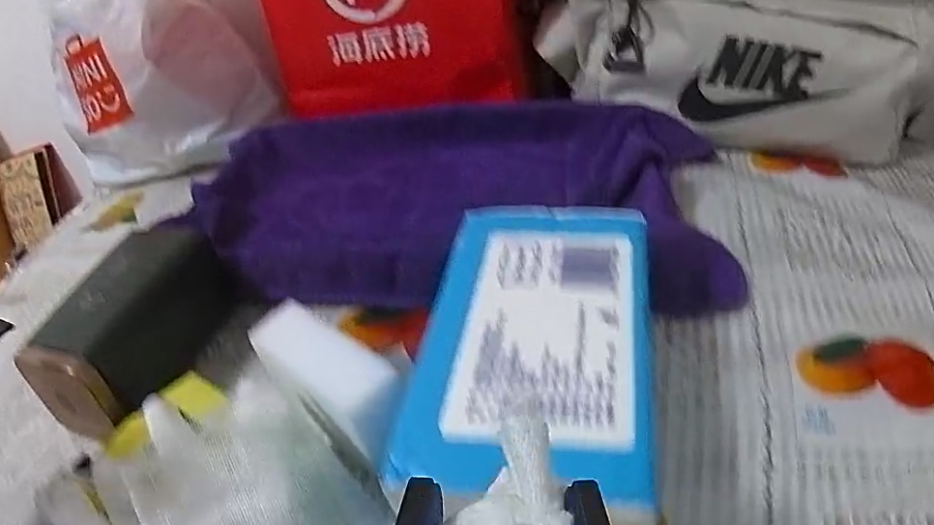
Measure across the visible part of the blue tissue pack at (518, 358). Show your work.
True size ≈ 8.8 cm
Opposite edges: (421, 342), (651, 380)
Size in pixels = √((651 - 421)² + (380 - 342)²) = 233 px
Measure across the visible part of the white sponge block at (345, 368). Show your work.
True size ≈ 3.4 cm
Opposite edges: (307, 405), (367, 348)
Size in pixels = √((367 - 307)² + (405 - 348)²) = 83 px
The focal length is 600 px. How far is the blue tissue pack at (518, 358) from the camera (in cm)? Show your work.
Depth = focal length · true size / size in pixels = 600 · 8.8 / 233 = 22.7 cm
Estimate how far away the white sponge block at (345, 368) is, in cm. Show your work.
Depth = focal length · true size / size in pixels = 600 · 3.4 / 83 = 24.6 cm
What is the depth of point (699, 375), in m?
0.277
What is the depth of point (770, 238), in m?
0.357
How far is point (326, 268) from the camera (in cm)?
32.4
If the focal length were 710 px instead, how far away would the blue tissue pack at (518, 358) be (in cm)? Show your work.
Depth = focal length · true size / size in pixels = 710 · 8.8 / 233 = 26.8 cm
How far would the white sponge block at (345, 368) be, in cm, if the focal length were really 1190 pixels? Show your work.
Depth = focal length · true size / size in pixels = 1190 · 3.4 / 83 = 48.7 cm
